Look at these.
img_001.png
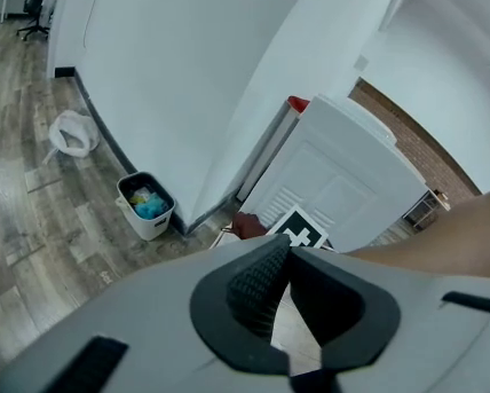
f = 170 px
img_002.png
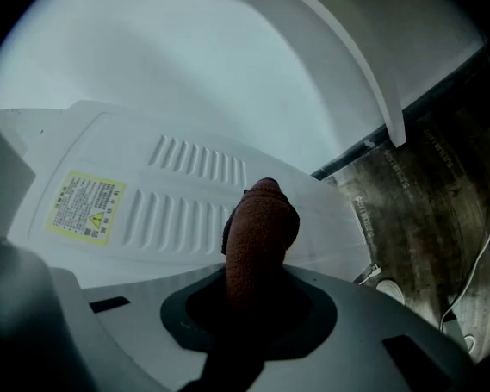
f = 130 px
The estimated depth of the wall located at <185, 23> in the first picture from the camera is 40 cm.
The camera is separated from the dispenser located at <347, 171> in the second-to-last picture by 26 cm.
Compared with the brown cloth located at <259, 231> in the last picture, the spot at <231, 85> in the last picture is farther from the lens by 18 cm.
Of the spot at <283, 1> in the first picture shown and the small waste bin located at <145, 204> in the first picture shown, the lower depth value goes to the spot at <283, 1> in the first picture shown.
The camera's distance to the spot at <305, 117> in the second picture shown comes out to 33 cm.
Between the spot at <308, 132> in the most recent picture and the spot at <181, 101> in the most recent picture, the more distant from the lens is the spot at <308, 132> in the most recent picture.
